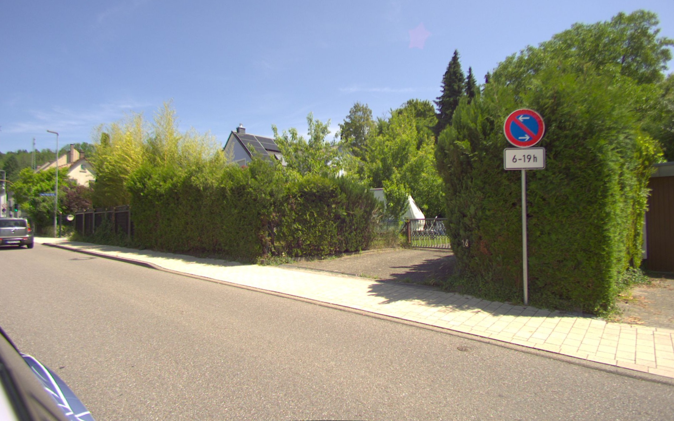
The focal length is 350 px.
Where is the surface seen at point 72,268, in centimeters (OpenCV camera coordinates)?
(-803, 178, 1085)

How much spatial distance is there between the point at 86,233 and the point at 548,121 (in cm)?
2486

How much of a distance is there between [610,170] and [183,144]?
17.2 metres

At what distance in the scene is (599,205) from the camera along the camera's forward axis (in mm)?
4879

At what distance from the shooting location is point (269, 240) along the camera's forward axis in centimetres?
996

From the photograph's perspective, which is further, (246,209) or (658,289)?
(246,209)

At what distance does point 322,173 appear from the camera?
12.5 m

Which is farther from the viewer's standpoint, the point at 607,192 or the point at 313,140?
the point at 313,140

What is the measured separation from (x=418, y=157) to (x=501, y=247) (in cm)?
1475

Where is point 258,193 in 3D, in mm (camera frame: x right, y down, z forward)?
(-2077, -425, 9957)

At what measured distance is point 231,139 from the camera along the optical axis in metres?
28.6

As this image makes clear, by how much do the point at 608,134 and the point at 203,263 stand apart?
33.5 feet

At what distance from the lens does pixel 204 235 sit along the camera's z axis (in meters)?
11.9

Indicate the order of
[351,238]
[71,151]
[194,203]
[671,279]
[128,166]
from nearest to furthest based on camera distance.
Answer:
[671,279] → [351,238] → [194,203] → [128,166] → [71,151]

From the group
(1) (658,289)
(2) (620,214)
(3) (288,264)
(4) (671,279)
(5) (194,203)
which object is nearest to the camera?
(2) (620,214)

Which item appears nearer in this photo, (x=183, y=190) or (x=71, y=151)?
(x=183, y=190)

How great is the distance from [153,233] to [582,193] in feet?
47.8

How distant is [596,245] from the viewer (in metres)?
4.90

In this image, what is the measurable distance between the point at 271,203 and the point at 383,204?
13.3 ft

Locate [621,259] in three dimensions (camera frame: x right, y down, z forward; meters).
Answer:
(3.97, 0.66, 4.81)

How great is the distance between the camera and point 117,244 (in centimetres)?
1757

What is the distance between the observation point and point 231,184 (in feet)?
35.4

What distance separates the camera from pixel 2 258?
14516mm
